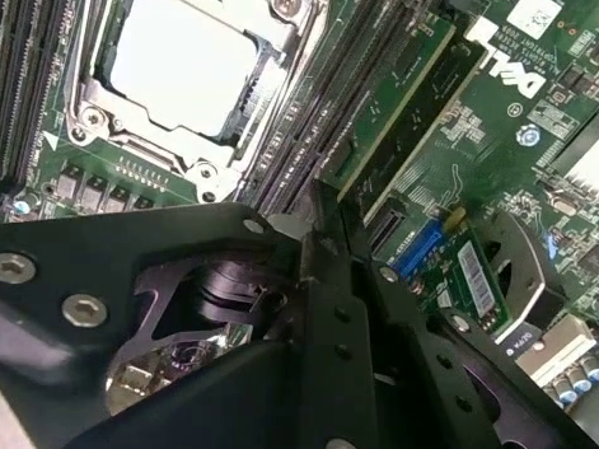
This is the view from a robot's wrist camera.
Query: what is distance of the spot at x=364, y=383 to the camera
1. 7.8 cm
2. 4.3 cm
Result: 1.
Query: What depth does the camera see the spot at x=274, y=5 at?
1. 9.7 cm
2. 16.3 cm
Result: 2.
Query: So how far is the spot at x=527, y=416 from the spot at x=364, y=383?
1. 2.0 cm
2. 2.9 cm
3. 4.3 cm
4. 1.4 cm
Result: 3.
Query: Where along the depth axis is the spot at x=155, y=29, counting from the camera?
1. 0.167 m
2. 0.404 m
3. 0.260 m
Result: 1.
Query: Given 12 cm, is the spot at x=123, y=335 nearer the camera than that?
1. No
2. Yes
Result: 2.
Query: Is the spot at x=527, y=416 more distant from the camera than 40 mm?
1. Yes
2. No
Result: 1.
